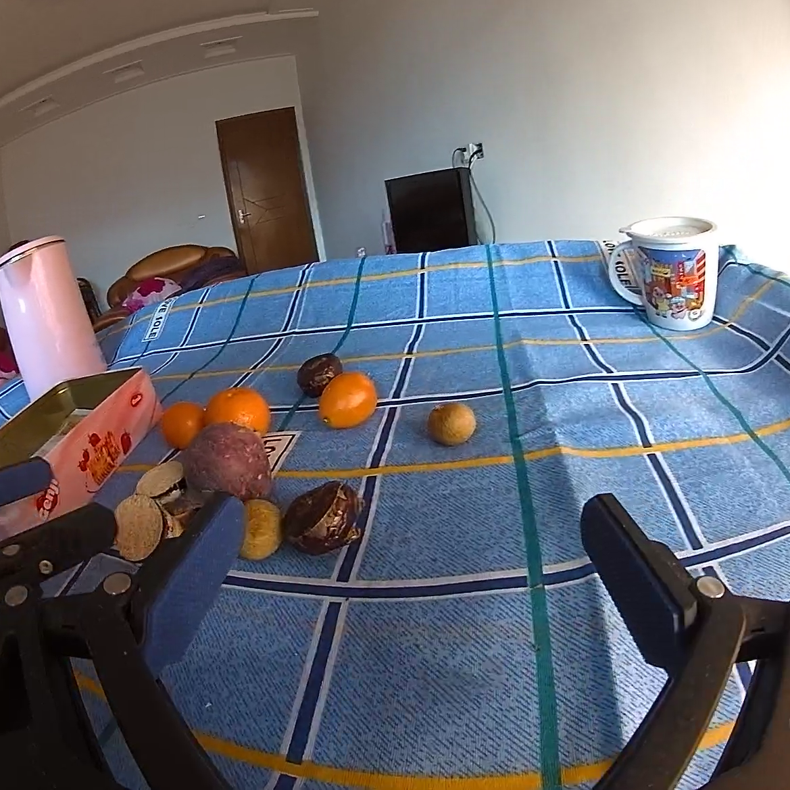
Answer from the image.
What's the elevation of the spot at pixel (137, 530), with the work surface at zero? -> 1.2 inches.
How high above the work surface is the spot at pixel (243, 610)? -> 0.0 inches.
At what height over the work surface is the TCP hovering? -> 2.0 inches.
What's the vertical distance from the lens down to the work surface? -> 5.5 inches.
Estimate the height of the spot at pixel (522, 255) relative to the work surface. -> 1.8 inches.
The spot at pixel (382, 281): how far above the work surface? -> 1.4 inches.
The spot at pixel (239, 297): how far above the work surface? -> 1.5 inches.
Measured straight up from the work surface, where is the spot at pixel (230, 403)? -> 1.1 inches.
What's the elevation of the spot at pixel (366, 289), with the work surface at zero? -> 1.1 inches.
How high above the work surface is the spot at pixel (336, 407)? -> 0.6 inches.
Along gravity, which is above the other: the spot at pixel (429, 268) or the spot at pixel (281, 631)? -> The spot at pixel (429, 268).
